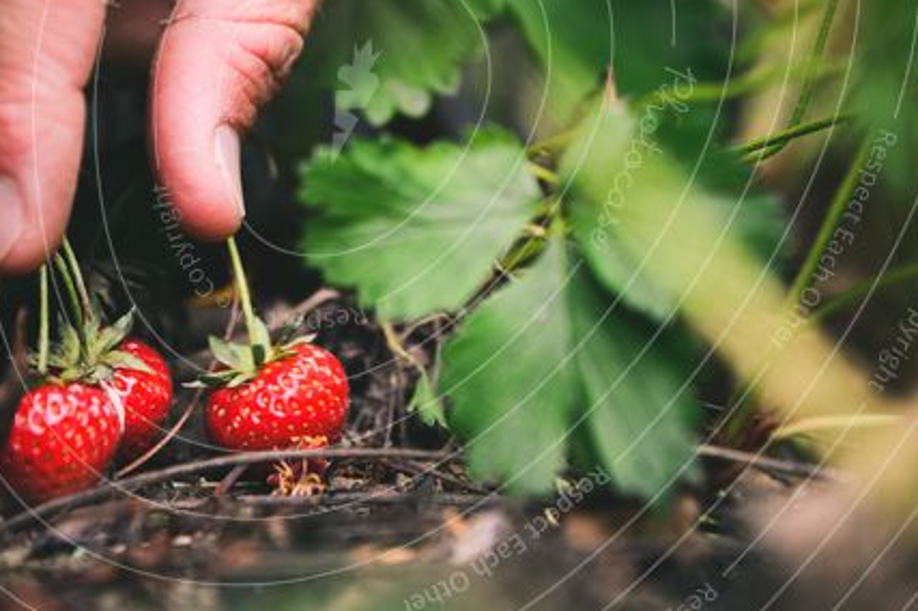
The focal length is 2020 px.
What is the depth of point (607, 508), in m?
0.36
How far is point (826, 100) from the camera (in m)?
0.38
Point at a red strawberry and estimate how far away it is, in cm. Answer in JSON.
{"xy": [280, 401], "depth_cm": 34.9}
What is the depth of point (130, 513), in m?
0.35
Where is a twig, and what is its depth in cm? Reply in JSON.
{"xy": [213, 467], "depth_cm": 34.8}
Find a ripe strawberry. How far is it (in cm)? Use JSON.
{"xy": [82, 394], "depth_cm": 34.3}
